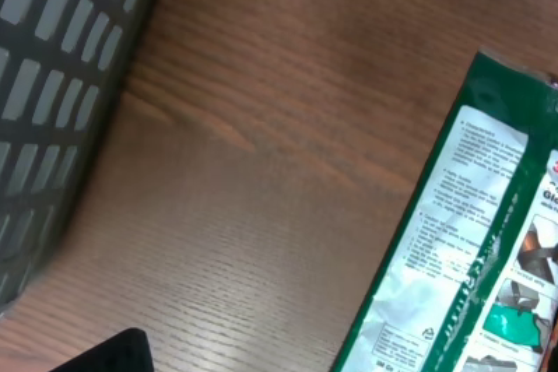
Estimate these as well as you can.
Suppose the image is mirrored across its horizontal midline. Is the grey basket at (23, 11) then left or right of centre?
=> left
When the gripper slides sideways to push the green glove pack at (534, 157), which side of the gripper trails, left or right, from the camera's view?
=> left
